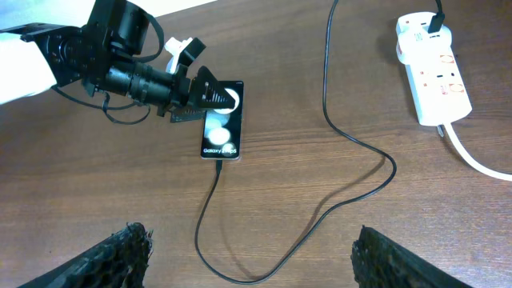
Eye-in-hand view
To get to the white elongated power strip, must the phone move right or left in the picture?
Right

is the phone down or up from the white elongated power strip in the photo? one word answer
Down

